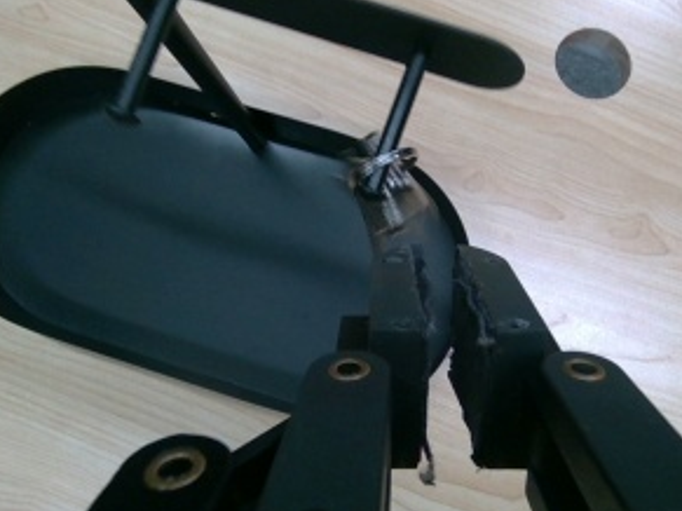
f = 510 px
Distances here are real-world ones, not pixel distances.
> How far apart, point to point, are point <591, 108> and point <655, 134>? Tell me briefly.
About 4.3 cm, straight-line.
> Tell me the distance between the camera and point <591, 108>. Tell me briefly.
Close to 30.8 cm.
> Say how far point <376, 69> is from point <624, 94>. Tell me briefly.
About 15.9 cm, straight-line.
> Tell me the distance from the viewpoint to point <547, 146>. Tell me briefly.
The depth is 30.6 cm.
> How far from the camera would you say point <92, 484> is? Tell me briefly.
Approximately 29.7 cm.
> Give the depth of point <376, 69> relative to the camera. Tell me briefly.
It's 32.4 cm away.
